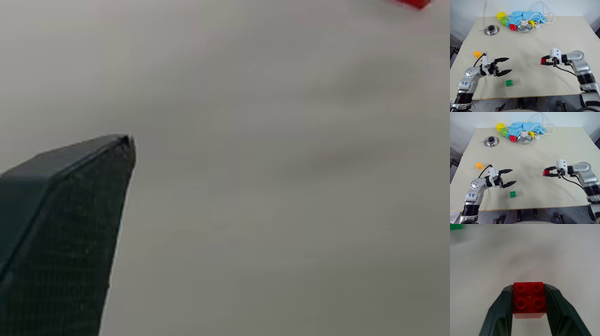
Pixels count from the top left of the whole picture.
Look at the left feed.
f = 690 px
Q: Nearer to camera: the spot at pixel (98, 223), or the spot at pixel (421, 42)?
A: The spot at pixel (98, 223)
Q: How far away from the viewer does the spot at pixel (407, 37) sit? Roughly is fine.
A: 32 centimetres
Q: Could you work out the distance between the spot at pixel (112, 112) and the spot at pixel (33, 197)? Roughly is fine.
A: 21 centimetres
Q: How far back from the lens is the spot at pixel (112, 112)? Roughly is fine.
A: 28 centimetres
Q: Are the camera and the spot at pixel (33, 197) separated by more than 20 centimetres? Yes or no?
A: No
